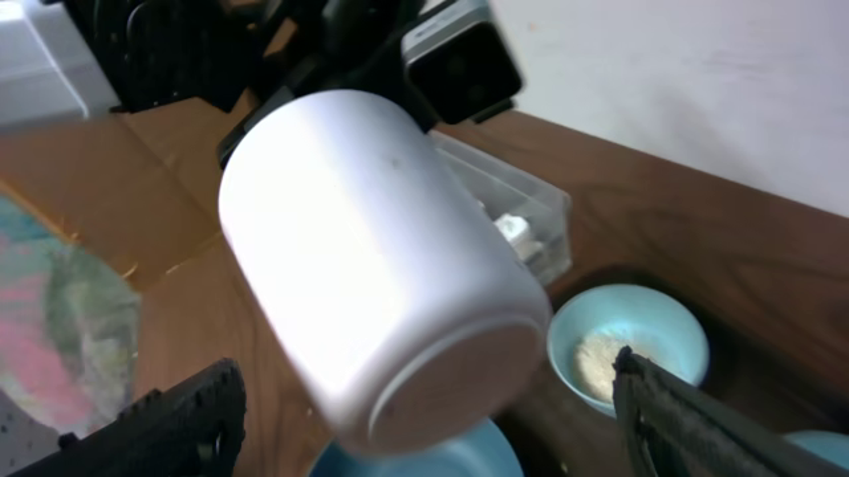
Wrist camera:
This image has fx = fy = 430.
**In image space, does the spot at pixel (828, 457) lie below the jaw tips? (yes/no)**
Yes

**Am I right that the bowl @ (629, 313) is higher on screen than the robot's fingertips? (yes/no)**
Yes

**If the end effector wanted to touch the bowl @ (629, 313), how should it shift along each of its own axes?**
19.2 cm to the right / 15.9 cm down / 26.1 cm forward

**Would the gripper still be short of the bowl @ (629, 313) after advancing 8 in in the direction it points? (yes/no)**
Yes

